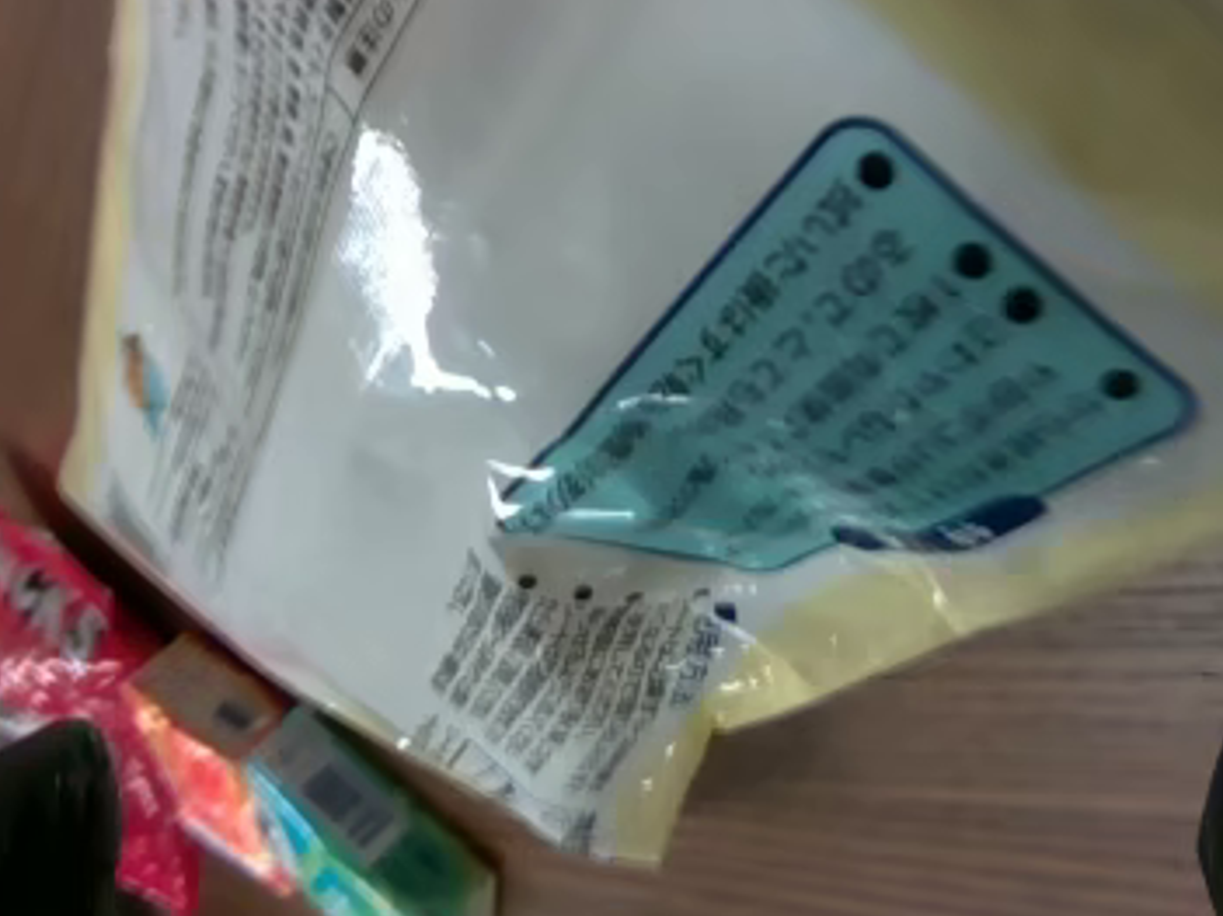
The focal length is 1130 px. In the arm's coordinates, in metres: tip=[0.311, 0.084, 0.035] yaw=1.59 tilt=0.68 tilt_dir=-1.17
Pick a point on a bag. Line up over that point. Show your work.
Bag: pixel (848, 203)
Going straight down, the gripper lands at: (834, 573)
Offset right in the picture ≈ 0.001 m
Offset up in the picture ≈ 0.046 m
Picture right, in the arm's axes = (cos(yaw), sin(yaw)) = (cos(1.59), sin(1.59)) = (-0.019, 1.000)
Picture up, in the arm's axes = (-sin(yaw), cos(yaw)) = (-1.000, -0.019)
Move = offset right × picture right + offset up × picture up = 0.001 × (-0.019, 1.000) + 0.046 × (-1.000, -0.019) = (-0.046, 0.000) m
Target = tip + move = (0.311, 0.084) + (-0.046, 0.000) = (0.265, 0.084) m
Distance to move = √((-0.046)² + 0.000²) = 0.046 m
Lined up before the move (within 0.02 m)? 0.046 ≥ 0.02, so no
